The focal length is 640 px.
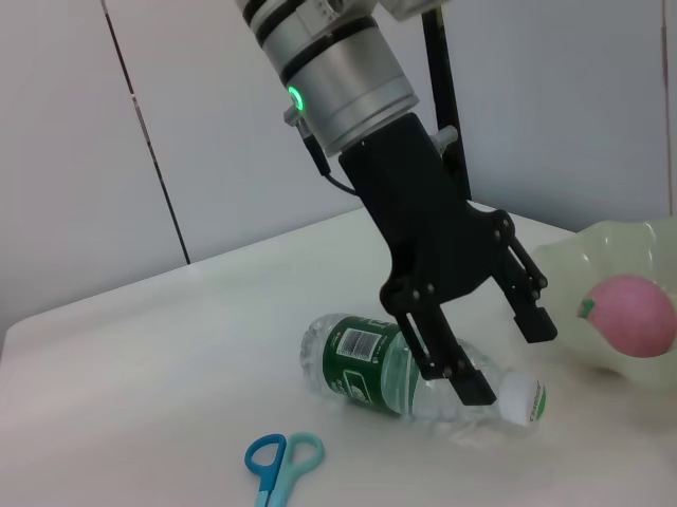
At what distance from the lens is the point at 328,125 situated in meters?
0.321

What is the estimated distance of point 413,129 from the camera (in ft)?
1.047

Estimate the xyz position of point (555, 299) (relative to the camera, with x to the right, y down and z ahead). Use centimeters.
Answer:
(16.2, 3.5, 49.6)

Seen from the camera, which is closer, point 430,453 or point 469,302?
point 430,453

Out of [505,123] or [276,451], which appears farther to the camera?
[505,123]

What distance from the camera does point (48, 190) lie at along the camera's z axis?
76.7 centimetres

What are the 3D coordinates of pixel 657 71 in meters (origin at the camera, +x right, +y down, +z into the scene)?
(0.267, -0.158, 0.555)

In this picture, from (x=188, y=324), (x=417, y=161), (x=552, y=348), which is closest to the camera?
(x=417, y=161)

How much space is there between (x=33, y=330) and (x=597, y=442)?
620 millimetres

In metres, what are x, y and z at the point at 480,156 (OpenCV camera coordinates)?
(0.185, -0.134, 0.878)

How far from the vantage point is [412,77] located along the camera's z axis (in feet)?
2.930

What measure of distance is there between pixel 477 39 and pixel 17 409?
64.5cm

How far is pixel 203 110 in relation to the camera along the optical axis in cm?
80.6

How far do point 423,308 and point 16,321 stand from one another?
2.135 feet

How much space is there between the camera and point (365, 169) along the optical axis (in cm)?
31.9

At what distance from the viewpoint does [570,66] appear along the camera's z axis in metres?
0.654

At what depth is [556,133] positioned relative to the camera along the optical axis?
0.708 meters

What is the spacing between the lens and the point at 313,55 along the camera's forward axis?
1.032 ft

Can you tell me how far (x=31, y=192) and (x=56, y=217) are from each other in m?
0.040

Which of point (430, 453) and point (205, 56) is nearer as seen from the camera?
point (430, 453)

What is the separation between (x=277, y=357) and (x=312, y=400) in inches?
3.34

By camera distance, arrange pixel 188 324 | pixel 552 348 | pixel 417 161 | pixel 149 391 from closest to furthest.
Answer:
pixel 417 161
pixel 552 348
pixel 149 391
pixel 188 324

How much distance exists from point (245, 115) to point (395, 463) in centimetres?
54.7
